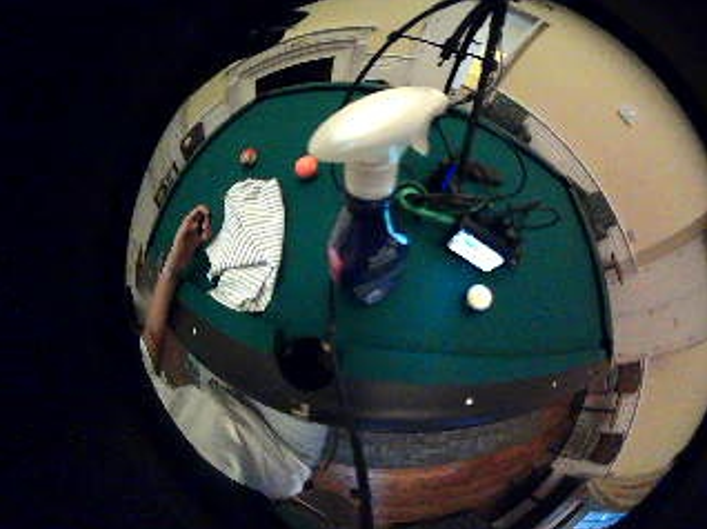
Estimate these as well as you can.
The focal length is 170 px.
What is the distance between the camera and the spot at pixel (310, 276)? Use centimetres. About 33.8 centimetres from the camera.
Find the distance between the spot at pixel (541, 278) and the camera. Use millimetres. Approximately 268 millimetres.
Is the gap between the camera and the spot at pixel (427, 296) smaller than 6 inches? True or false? False.
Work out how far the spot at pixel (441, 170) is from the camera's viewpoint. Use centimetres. Its depth is about 36.2 centimetres.
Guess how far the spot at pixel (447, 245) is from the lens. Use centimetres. About 32.3 centimetres.
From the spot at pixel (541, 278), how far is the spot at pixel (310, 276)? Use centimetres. Roughly 59.1 centimetres in a straight line.
